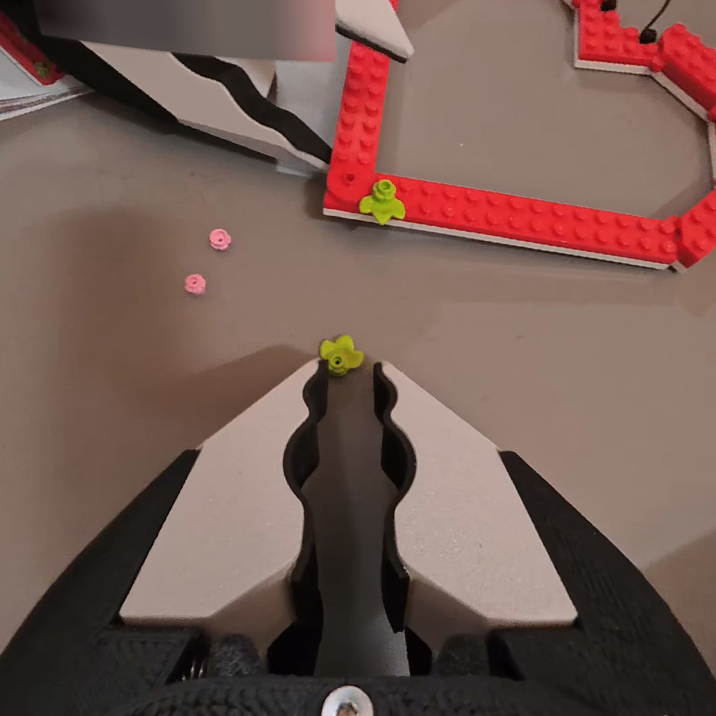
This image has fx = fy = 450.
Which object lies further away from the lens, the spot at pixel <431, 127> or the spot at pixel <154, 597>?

spot at pixel <431, 127>

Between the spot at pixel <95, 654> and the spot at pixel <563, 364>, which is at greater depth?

spot at pixel <563, 364>

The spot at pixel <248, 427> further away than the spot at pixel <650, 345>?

no

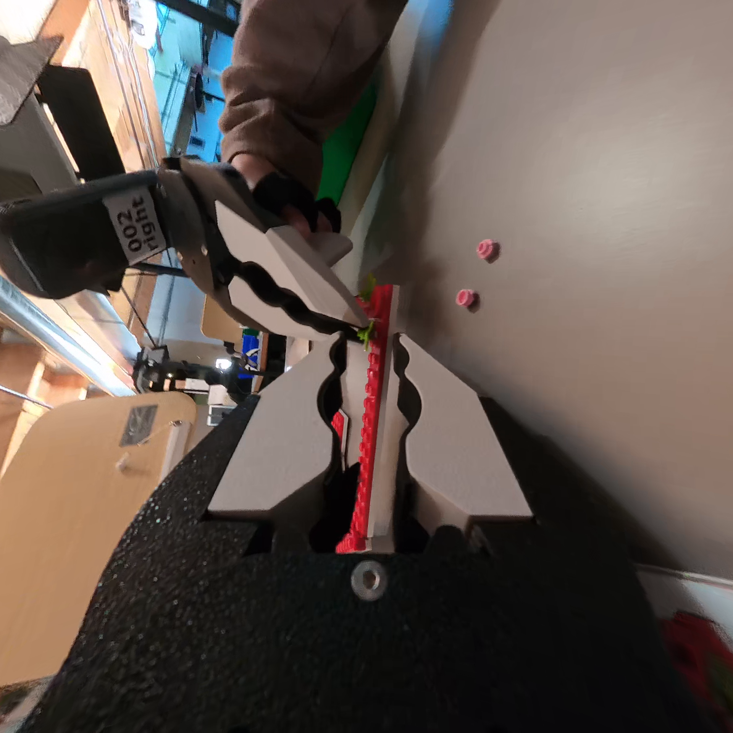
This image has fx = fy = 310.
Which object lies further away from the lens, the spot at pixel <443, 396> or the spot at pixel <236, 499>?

spot at pixel <443, 396>

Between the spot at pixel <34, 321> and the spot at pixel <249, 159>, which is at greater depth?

spot at pixel <34, 321>

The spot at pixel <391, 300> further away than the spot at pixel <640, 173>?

yes

